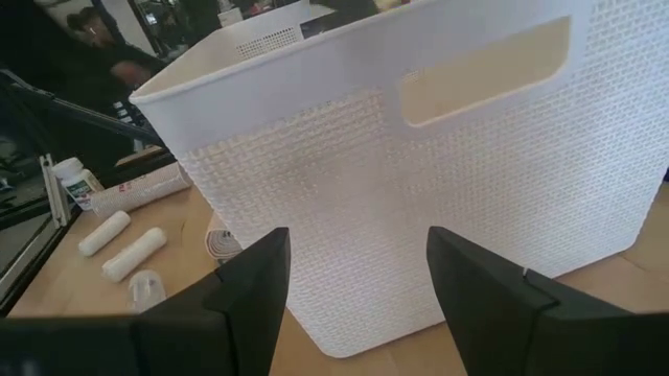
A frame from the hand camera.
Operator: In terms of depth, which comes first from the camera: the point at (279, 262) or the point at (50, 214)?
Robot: I'd say the point at (279, 262).
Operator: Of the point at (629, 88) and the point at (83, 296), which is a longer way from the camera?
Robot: The point at (83, 296) is further away.
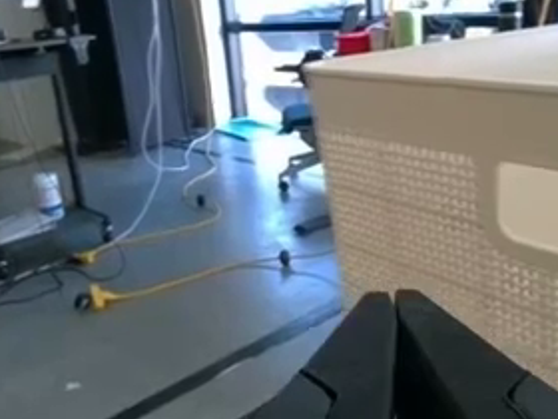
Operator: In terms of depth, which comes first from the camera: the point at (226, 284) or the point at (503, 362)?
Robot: I'd say the point at (503, 362).
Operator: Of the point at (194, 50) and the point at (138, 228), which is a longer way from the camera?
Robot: The point at (194, 50) is further away.
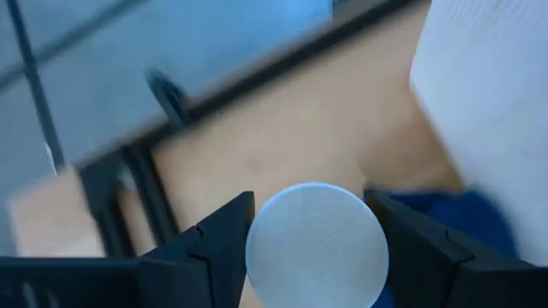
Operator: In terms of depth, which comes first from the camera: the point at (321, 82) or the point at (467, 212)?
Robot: I'd say the point at (467, 212).
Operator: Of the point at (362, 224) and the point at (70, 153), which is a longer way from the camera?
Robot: The point at (70, 153) is further away.
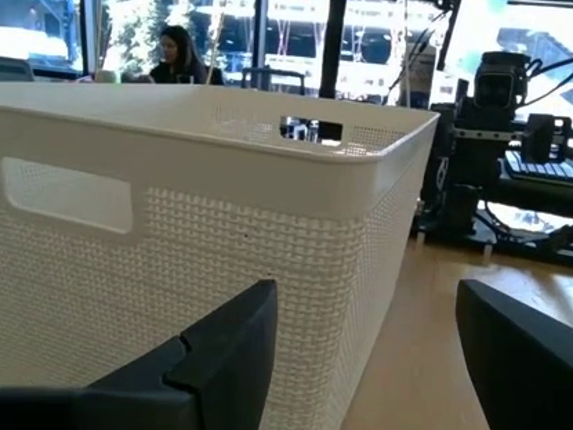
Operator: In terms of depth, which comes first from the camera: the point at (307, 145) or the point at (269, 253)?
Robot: I'd say the point at (269, 253).
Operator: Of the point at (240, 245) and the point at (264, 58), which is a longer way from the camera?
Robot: The point at (264, 58) is further away.
